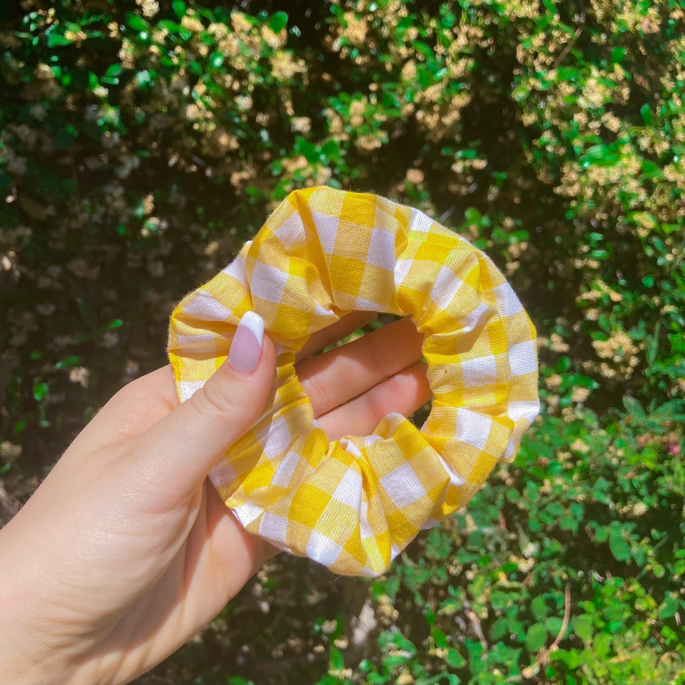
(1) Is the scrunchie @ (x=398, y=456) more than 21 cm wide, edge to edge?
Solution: Nope
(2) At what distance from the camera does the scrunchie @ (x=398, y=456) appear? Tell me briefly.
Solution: Roughly 19.1 cm from the viewpoint.
